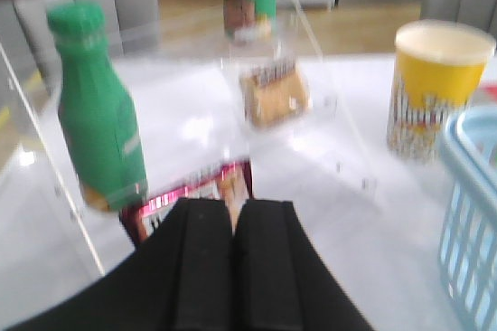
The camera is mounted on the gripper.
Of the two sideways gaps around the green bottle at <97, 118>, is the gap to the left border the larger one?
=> no
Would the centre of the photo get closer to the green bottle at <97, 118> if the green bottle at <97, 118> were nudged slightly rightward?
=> yes
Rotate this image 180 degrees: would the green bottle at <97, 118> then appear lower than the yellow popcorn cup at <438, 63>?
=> no
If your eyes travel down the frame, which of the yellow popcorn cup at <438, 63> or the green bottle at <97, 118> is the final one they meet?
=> the green bottle
